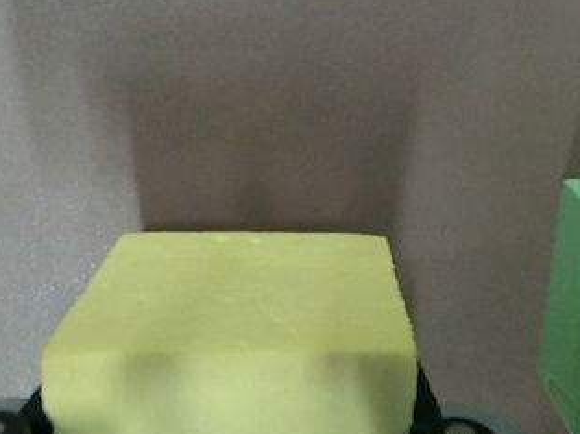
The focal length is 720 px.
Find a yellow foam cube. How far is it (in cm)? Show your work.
Position in the image: (229, 373)
Endpoints: (43, 391), (414, 391)
Apparent size = 414 - 43 = 371 px
Physical size ≈ 6.1 cm
Depth = focal length × physical size / apparent size = 720 × 6.1 / 371 = 11.8 cm
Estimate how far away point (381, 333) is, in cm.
12.2
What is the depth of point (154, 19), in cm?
17.3
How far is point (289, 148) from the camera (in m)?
0.184
